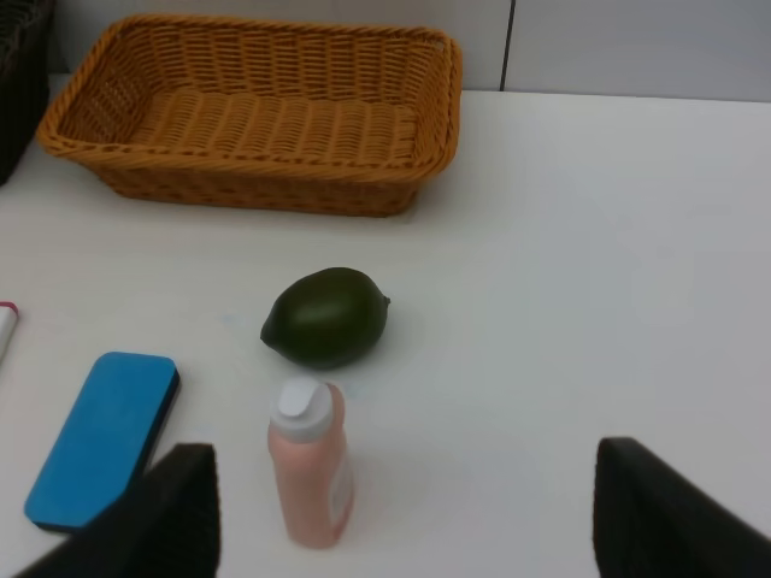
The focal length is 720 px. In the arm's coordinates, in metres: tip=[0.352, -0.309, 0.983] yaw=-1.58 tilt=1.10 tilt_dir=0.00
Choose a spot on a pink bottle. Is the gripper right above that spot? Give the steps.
Pink bottle: at (311, 463)
Spot straight below the gripper: below the picture
Offset right in the picture ≈ -0.039 m
Offset up in the picture ≈ 0.093 m
Picture right, in the arm's axes = (cos(yaw), sin(yaw)) = (cos(-1.58), sin(-1.58)) = (-0.009, -1.000)
Picture up, in the arm's axes = (-sin(yaw), cos(yaw)) = (1.000, -0.009)
Move = offset right · picture right + offset up · picture up = -0.039 · (-0.009, -1.000) + 0.093 · (1.000, -0.009) = (0.093, 0.038) m
New position = tip + move = (0.352, -0.309) + (0.093, 0.038) = (0.445, -0.271) m
Distance to move = √(0.093² + 0.038²) = 0.100 m
Lined up (within 0.02 m)? 0.100 ≥ 0.02, so no
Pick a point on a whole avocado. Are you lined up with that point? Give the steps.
Whole avocado: at (327, 316)
Spot straight below the gripper: below the picture
Offset right in the picture ≈ -0.041 m
Offset up in the picture ≈ 0.209 m
Picture right, in the arm's axes = (cos(yaw), sin(yaw)) = (cos(-1.58), sin(-1.58)) = (-0.009, -1.000)
Picture up, in the arm's axes = (-sin(yaw), cos(yaw)) = (1.000, -0.009)
Move = offset right · picture right + offset up · picture up = -0.041 · (-0.009, -1.000) + 0.209 · (1.000, -0.009) = (0.209, 0.039) m
New position = tip + move = (0.352, -0.309) + (0.209, 0.039) = (0.561, -0.270) m
Distance to move = √(0.209² + 0.039²) = 0.213 m
Lined up (within 0.02 m)? 0.213 ≥ 0.02, so no
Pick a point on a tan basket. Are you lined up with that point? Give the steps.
Tan basket: at (242, 181)
Spot straight below the gripper: below the picture
Offset right in the picture ≈ -0.104 m
Offset up in the picture ≈ 0.327 m
Picture right, in the arm's axes = (cos(yaw), sin(yaw)) = (cos(-1.58), sin(-1.58)) = (-0.009, -1.000)
Picture up, in the arm's axes = (-sin(yaw), cos(yaw)) = (1.000, -0.009)
Move = offset right · picture right + offset up · picture up = -0.104 · (-0.009, -1.000) + 0.327 · (1.000, -0.009) = (0.328, 0.101) m
New position = tip + move = (0.352, -0.309) + (0.328, 0.101) = (0.680, -0.208) m
Distance to move = √(0.328² + 0.101²) = 0.343 m
Lined up (within 0.02 m)? 0.343 ≥ 0.02, so no
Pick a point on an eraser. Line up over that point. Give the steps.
Eraser: at (103, 437)
Spot straight below the gripper: below the picture
Offset right in the picture ≈ -0.161 m
Offset up in the picture ≈ 0.145 m
Picture right, in the arm's axes = (cos(yaw), sin(yaw)) = (cos(-1.58), sin(-1.58)) = (-0.009, -1.000)
Picture up, in the arm's axes = (-sin(yaw), cos(yaw)) = (1.000, -0.009)
Move = offset right · picture right + offset up · picture up = -0.161 · (-0.009, -1.000) + 0.145 · (1.000, -0.009) = (0.146, 0.160) m
New position = tip + move = (0.352, -0.309) + (0.146, 0.160) = (0.498, -0.149) m
Distance to move = √(0.146² + 0.160²) = 0.217 m
Lined up to begin with (within 0.02 m)? 0.217 ≥ 0.02, so no
